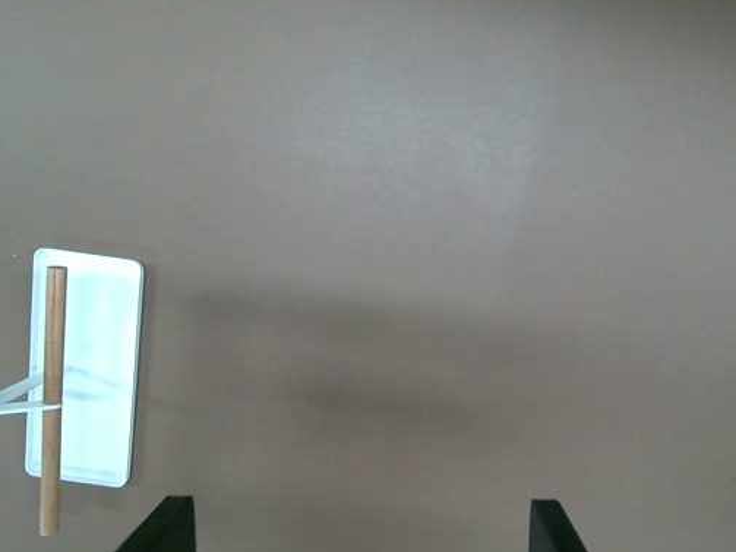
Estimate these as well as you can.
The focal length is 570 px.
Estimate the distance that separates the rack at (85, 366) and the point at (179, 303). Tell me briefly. That's roughly 11.4cm.
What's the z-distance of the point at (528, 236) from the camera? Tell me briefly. The point at (528, 236) sits about 54.3cm away.
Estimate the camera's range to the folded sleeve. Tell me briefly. I can't spot any folded sleeve.
